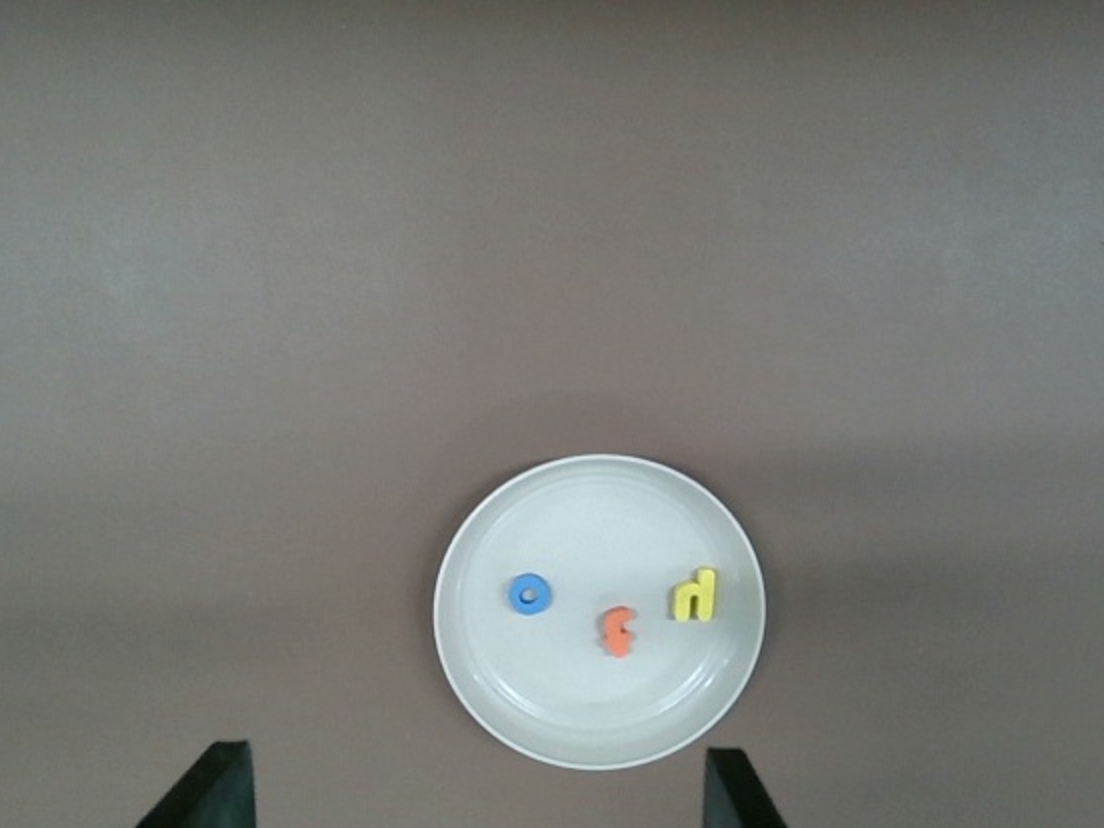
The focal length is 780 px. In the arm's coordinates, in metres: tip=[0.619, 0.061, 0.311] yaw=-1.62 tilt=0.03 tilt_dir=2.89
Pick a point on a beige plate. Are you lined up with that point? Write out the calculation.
Beige plate: pixel (593, 521)
Spot straight below the gripper: (517, 507)
Gap right in the picture: about 0.046 m
Gap up in the picture: about -0.010 m
Picture right, in the arm's axes = (cos(yaw), sin(yaw)) = (cos(-1.62), sin(-1.62)) = (-0.049, -0.999)
Picture up, in the arm's axes = (-sin(yaw), cos(yaw)) = (0.999, -0.049)
Move = gap right * picture right + gap up * picture up = 0.046 * (-0.049, -0.999) + (-0.010) * (0.999, -0.049) = (-0.012, -0.045) m
Target = tip + move = (0.619, 0.061) + (-0.012, -0.045) = (0.607, 0.016) m
Distance to move = sqrt((-0.012)^2 + (-0.045)^2) = 0.047 m
Lined up (within 0.02 m)? 0.047 >= 0.02, so no
